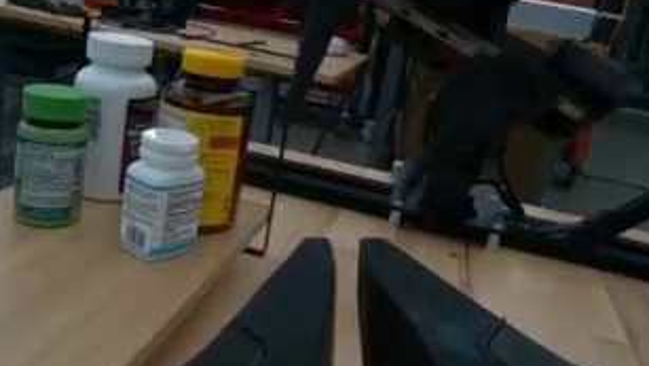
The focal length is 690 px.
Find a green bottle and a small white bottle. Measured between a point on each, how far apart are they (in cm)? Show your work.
Green bottle: pixel (49, 140), depth ~ 46.9 cm
Small white bottle: pixel (163, 191), depth ~ 45.2 cm
Offset in the image plane ~ 8.9 cm
Depth offset = 46.9 - 45.2 = 1.7 cm
Straight-line distance = sqrt(offset in the image plane**2 + depth offset**2) = sqrt(8.9**2 + 1.7**2) = 9.1 cm
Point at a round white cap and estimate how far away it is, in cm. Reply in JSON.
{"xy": [172, 142], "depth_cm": 45.2}
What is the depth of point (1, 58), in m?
2.873
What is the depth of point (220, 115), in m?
0.500
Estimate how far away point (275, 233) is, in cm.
67.8
